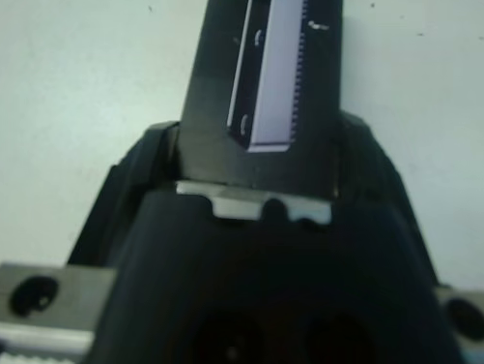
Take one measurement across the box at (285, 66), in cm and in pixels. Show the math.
Actual size ≈ 5.2 cm
Opposite edges: (196, 55), (339, 73)
Size in pixels = √((339 − 196)² + (73 − 55)²) = 144 px
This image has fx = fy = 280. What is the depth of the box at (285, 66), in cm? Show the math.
Depth = focal length × actual size ÷ size in pixels = 280 × 5.2 ÷ 144 = 10.1 cm
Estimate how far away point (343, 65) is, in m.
0.153
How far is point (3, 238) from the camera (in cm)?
13.4
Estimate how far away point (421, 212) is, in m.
0.139
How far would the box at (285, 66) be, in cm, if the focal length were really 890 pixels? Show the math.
Depth = focal length × actual size ÷ size in pixels = 890 × 5.2 ÷ 144 = 32.1 cm
